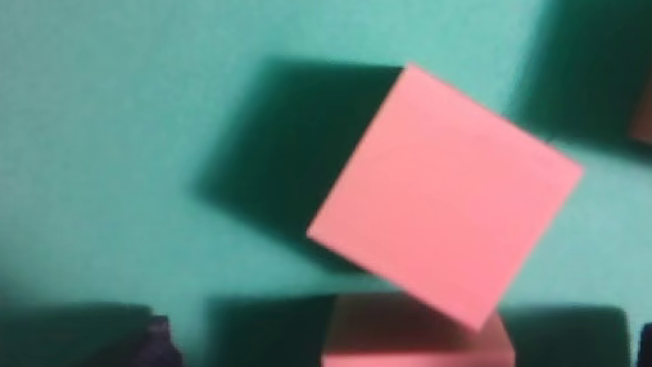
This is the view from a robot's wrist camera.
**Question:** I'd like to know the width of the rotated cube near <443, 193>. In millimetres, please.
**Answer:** 31 mm

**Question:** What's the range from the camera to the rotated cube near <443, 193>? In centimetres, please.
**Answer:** 9.5 cm

